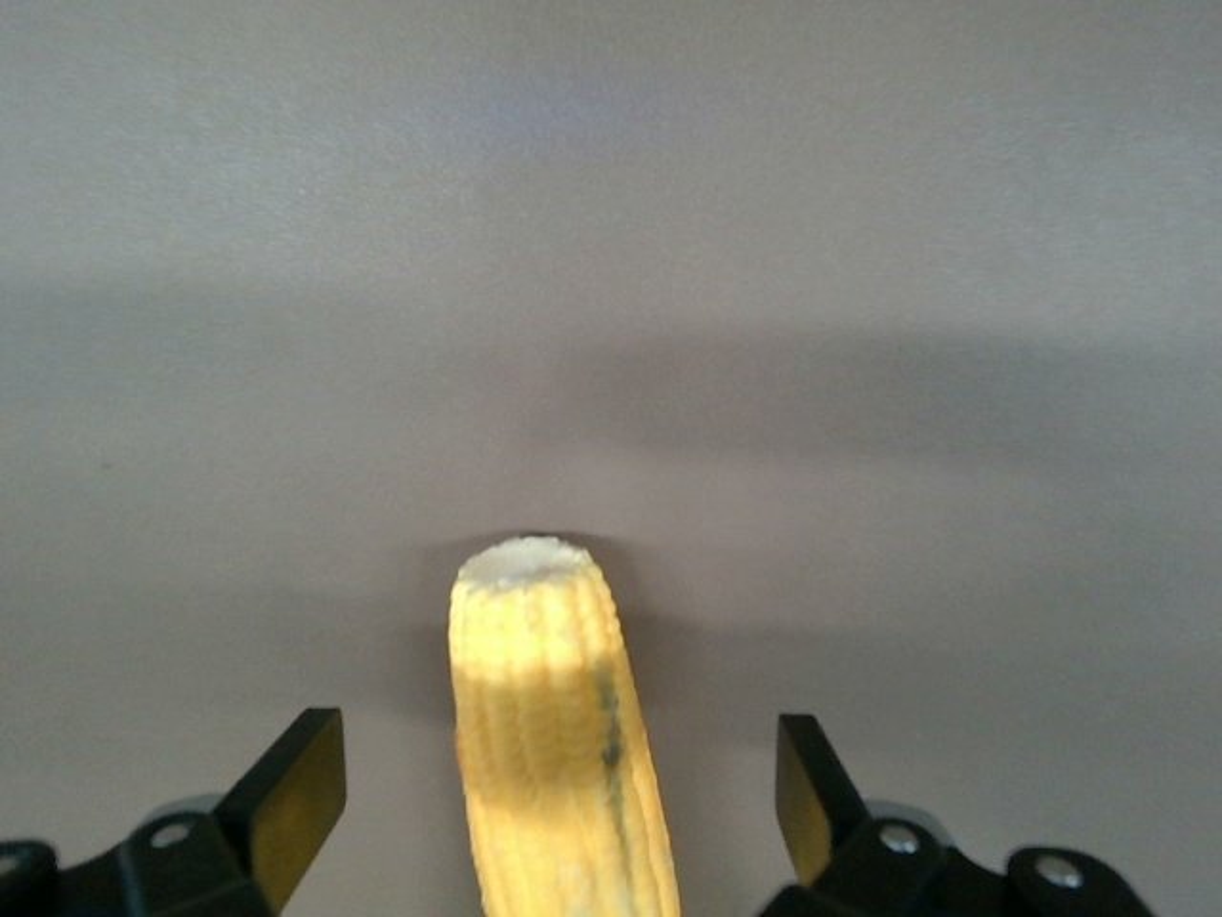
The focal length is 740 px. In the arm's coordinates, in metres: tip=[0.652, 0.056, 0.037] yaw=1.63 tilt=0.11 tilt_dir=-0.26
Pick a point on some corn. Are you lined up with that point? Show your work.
Corn: at (550, 747)
Spot straight below the gripper: (567, 730)
Error right in the image ≈ -0.003 m
Error up in the image ≈ 0.001 m
Image right, in the arm's axes = (cos(yaw), sin(yaw)) = (cos(1.63), sin(1.63)) = (-0.059, 0.998)
Image up, in the arm's axes = (-sin(yaw), cos(yaw)) = (-0.998, -0.059)
Move = error right * image right + error up * image up = -0.003 * (-0.059, 0.998) + 0.001 * (-0.998, -0.059) = (-0.001, -0.003) m
Goal = tip + move = (0.652, 0.056) + (-0.001, -0.003) = (0.651, 0.053) m
Distance to move = sqrt((-0.001)^2 + (-0.003)^2) = 0.003 m
Lined up (within 0.02 m)? 0.003 < 0.02, so yes
